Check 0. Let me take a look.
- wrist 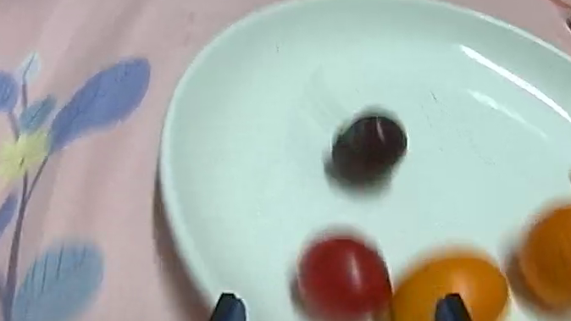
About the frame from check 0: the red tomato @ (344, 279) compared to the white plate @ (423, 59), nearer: red tomato
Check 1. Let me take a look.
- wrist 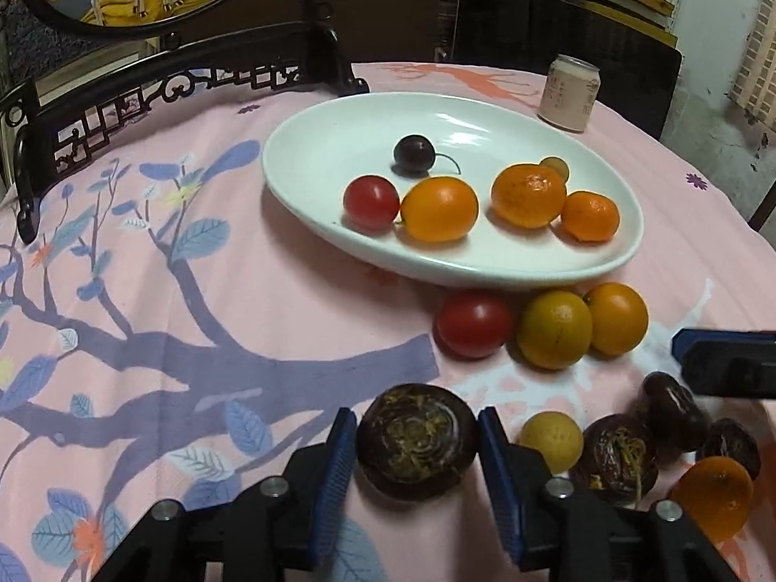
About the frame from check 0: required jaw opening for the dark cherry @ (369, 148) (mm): 27
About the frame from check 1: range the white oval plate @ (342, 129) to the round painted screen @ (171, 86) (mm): 211
